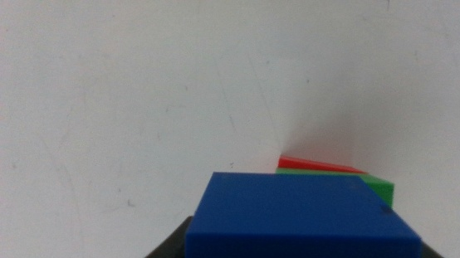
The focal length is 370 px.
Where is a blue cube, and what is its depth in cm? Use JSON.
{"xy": [303, 236], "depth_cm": 8.5}
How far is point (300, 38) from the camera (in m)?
0.25
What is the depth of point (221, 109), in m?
0.25
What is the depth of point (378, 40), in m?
0.25
